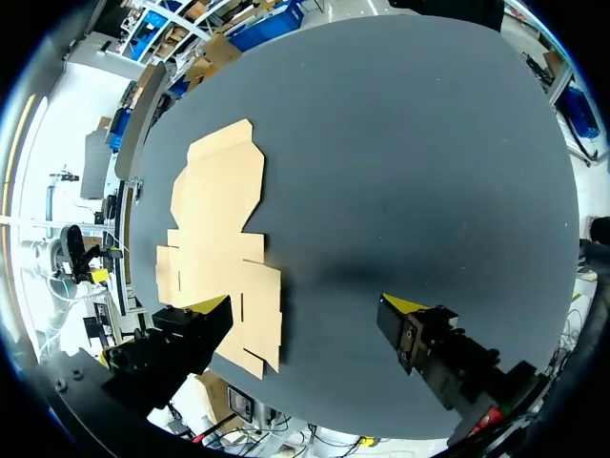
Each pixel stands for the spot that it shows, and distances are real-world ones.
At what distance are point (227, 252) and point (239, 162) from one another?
0.136 m

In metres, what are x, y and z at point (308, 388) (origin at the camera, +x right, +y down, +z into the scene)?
(0.001, 0.214, 0.208)

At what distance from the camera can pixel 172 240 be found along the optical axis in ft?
1.212

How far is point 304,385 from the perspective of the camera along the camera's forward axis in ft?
0.693

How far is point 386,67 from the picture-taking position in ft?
0.609

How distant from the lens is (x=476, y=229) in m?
0.143

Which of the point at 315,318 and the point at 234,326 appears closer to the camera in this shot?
the point at 315,318

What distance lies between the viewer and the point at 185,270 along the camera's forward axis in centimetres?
33.7

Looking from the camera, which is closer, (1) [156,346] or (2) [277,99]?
(1) [156,346]

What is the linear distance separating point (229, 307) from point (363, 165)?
180mm

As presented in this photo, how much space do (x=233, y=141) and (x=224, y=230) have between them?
0.482 feet

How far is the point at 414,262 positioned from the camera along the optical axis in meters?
0.171

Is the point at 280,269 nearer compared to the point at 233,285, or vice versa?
the point at 280,269

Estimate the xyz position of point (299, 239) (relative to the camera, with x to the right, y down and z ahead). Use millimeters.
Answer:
(-9, 11, 227)

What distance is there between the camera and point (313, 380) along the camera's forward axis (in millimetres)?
207

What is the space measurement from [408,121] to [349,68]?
12.3 centimetres

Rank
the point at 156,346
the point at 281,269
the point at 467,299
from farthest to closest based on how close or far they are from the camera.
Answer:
the point at 281,269
the point at 467,299
the point at 156,346

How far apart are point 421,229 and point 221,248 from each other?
0.269 meters

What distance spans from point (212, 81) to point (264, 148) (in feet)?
1.133

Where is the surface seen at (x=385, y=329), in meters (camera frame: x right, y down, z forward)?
(0.043, 0.054, 0.094)

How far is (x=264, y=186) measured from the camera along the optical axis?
10.05 inches

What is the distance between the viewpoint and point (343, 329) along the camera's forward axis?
19.7 centimetres

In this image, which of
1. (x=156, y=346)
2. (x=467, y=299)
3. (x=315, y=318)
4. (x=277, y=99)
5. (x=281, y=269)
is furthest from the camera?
(x=277, y=99)
